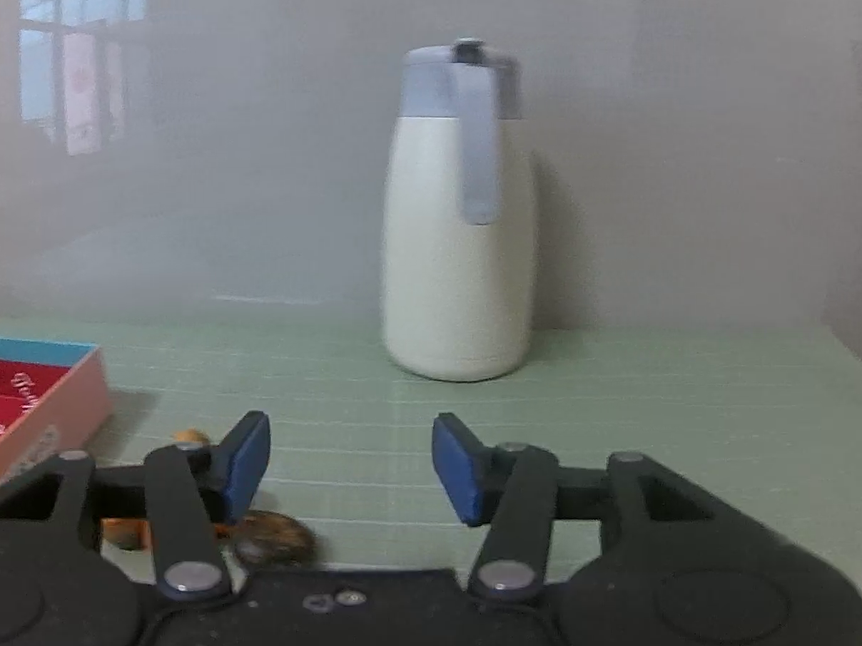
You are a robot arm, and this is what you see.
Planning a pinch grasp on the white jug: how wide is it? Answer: 12.4 centimeters
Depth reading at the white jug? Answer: 40.9 centimeters
